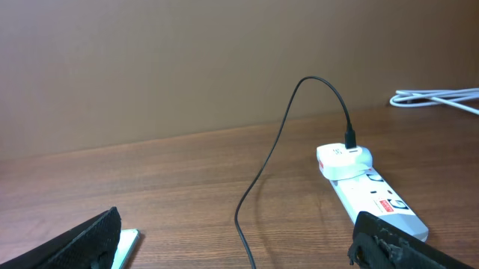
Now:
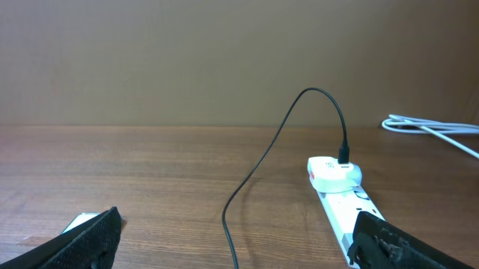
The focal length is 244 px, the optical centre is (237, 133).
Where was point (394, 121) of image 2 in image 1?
[402, 96]
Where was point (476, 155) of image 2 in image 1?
out of view
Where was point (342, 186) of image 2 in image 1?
[353, 171]
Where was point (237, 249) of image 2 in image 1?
[254, 248]
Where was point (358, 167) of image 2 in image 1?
[367, 150]
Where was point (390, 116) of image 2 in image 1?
[397, 92]
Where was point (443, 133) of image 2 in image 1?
[456, 101]
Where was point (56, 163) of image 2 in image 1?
[74, 187]
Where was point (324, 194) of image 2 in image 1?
[336, 182]
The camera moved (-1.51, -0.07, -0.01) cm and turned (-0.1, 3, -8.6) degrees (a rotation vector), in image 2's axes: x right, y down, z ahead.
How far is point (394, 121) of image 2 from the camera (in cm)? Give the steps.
In image 1: (402, 96)
Lens distortion: small
Without the rotation = (402, 96) rotated by (0.1, -3, 8.6) degrees = (388, 120)
Shift in x = 388 - 394 = -6 px, too small to triangulate
Depth by eye ≈ 57.9 cm
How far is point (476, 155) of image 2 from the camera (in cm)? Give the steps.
In image 1: out of view, so can't triangulate
Depth by eye ≈ 46.2 cm
